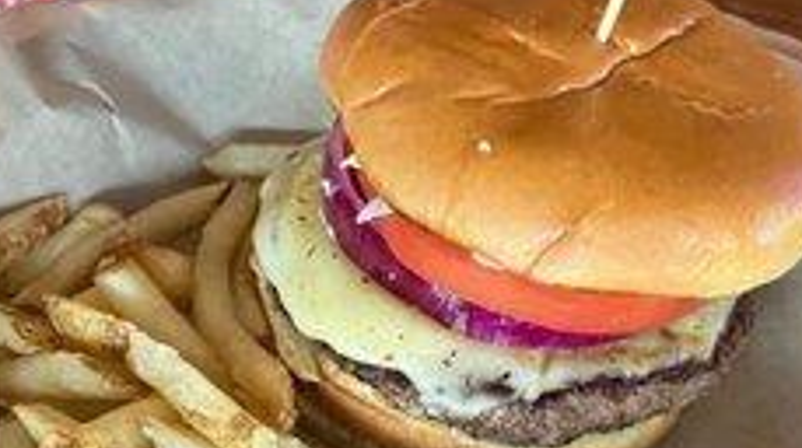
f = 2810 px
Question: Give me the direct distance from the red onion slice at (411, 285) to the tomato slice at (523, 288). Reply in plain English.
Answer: 2.9 cm or so.

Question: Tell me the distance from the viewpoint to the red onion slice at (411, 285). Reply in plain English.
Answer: Maybe 62.3 cm.

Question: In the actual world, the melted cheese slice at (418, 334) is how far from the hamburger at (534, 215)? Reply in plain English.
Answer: That's roughly 4.3 cm.

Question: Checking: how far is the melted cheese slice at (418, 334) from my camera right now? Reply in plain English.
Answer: Approximately 62.0 cm.

